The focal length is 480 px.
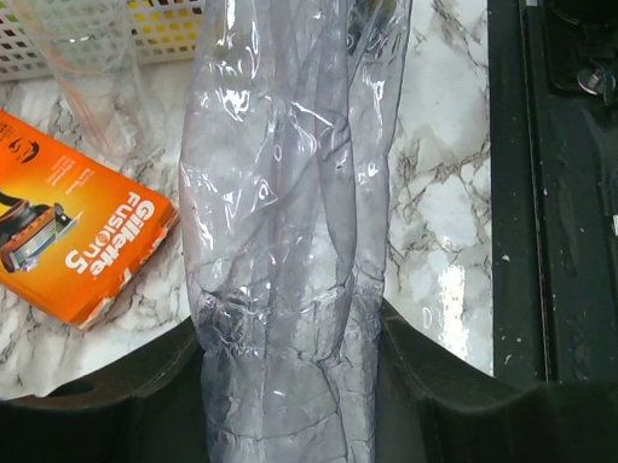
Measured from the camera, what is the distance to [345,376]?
0.096 metres

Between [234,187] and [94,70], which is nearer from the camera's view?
[234,187]

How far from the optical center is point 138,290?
1.039 feet

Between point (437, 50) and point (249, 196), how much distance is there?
381 millimetres

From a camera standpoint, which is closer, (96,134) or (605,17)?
(96,134)

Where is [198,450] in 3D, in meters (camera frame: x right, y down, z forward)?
(-0.024, 0.047, 0.101)

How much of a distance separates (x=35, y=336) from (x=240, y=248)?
279 mm

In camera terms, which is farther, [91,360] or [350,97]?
[91,360]

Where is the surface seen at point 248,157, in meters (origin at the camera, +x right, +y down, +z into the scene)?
(-0.011, -0.013, 0.085)

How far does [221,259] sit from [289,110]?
30mm

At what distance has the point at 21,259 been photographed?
0.309 meters

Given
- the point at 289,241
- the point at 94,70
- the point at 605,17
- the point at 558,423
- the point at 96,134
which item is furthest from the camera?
the point at 605,17

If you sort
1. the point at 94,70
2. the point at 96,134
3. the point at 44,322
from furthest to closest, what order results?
the point at 96,134, the point at 44,322, the point at 94,70

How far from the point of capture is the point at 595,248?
1.052 ft

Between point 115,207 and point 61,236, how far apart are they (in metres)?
0.039

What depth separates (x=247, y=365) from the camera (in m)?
0.090

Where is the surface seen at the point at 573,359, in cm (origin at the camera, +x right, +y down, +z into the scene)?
(16.5, 8.0, 28.6)

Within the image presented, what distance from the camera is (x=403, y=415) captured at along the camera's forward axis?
7.8 cm

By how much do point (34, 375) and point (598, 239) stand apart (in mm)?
382

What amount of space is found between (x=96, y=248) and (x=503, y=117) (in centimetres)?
32.1

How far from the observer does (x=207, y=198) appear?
0.289ft

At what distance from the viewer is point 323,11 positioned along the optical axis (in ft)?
0.264

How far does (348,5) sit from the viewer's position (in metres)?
0.082
